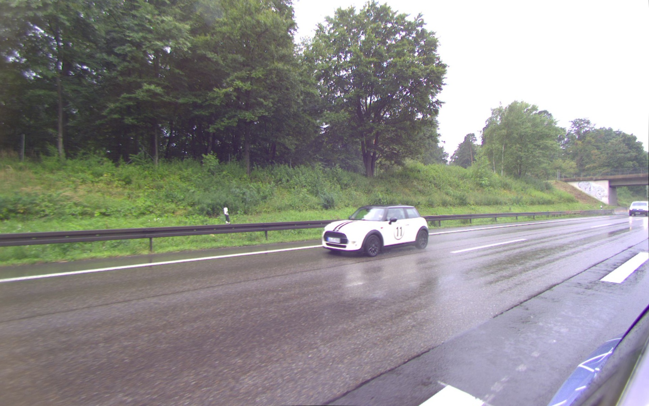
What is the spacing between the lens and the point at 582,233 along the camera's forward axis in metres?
16.4

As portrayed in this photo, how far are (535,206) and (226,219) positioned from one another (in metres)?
34.5

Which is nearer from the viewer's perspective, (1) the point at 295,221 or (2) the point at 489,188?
(1) the point at 295,221

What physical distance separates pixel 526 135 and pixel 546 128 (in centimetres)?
292

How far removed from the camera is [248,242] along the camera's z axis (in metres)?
11.7

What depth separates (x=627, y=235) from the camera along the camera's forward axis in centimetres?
1490

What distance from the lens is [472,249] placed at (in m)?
10.3

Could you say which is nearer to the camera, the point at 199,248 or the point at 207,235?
the point at 199,248

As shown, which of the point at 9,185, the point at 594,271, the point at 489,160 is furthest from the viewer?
the point at 489,160

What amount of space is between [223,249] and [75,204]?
222 inches

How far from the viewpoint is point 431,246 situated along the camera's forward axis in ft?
36.5

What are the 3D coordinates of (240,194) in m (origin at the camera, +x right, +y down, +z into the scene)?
(-3.98, -0.23, 16.81)

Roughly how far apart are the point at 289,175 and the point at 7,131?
1812cm

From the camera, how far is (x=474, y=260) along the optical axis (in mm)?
8568

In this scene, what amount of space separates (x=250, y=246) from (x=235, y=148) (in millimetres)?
20301

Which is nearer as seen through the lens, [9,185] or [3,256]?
[3,256]

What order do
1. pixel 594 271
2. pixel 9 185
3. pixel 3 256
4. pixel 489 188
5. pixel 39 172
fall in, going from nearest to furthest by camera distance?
1. pixel 594 271
2. pixel 3 256
3. pixel 9 185
4. pixel 39 172
5. pixel 489 188

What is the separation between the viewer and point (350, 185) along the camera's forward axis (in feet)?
78.5

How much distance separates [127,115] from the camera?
53.1 feet

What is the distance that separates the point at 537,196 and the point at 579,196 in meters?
21.5

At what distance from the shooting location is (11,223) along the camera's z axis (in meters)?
9.90

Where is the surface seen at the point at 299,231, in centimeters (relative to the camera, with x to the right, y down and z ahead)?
(-88, 133, 1437)

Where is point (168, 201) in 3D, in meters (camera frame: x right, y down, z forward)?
(-6.29, 0.10, 13.88)
